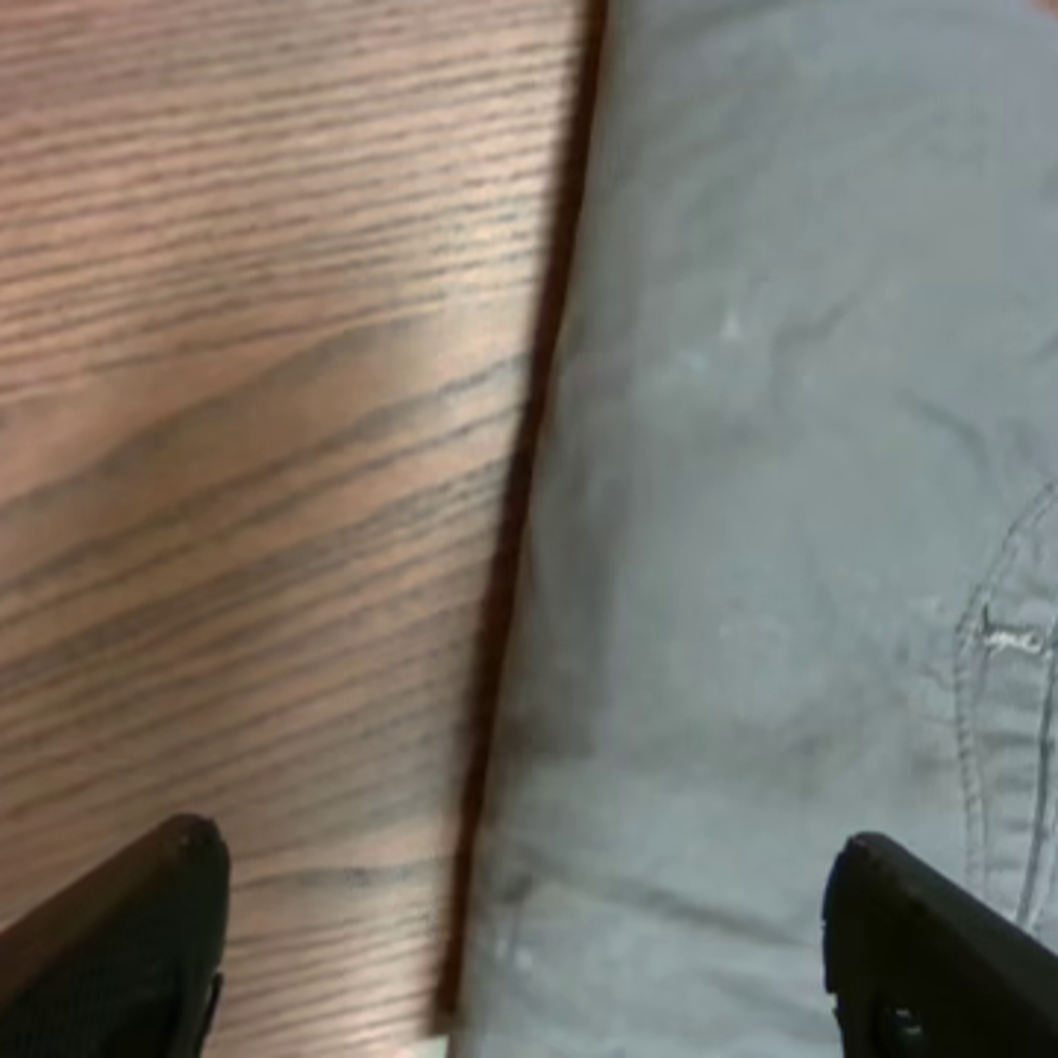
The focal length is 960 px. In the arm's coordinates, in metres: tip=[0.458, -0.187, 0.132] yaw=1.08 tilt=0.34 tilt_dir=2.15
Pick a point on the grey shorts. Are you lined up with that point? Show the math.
Grey shorts: at (997, 571)
Spot straight below the gripper: (435, 582)
Gap right in the image ~ 0.148 m
Gap up in the image ~ 0.000 m
Image right, in the arm's axes = (cos(yaw), sin(yaw)) = (cos(1.08), sin(1.08)) = (0.471, 0.882)
Image up, in the arm's axes = (-sin(yaw), cos(yaw)) = (-0.882, 0.471)
Move = gap right * image right + gap up * image up = 0.148 * (0.471, 0.882) + 0.000 * (-0.882, 0.471) = (0.070, 0.131) m
New position = tip + move = (0.458, -0.187) + (0.070, 0.131) = (0.528, -0.056) m
Length of the move = sqrt(0.070**2 + 0.131**2) = 0.149 m
Lined up (within 0.02 m)? 0.149 >= 0.02, so no
